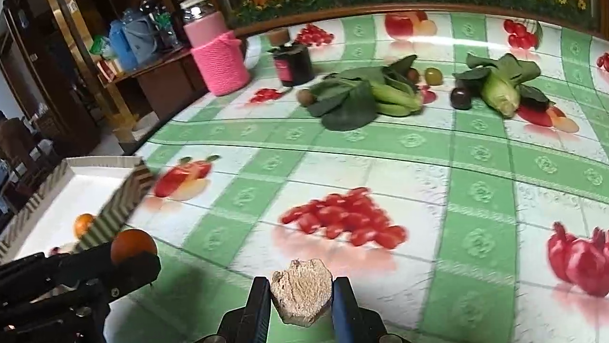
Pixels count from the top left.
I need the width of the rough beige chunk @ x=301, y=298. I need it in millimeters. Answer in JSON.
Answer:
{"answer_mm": 24}
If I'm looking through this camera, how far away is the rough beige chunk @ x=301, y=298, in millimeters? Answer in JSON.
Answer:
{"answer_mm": 112}
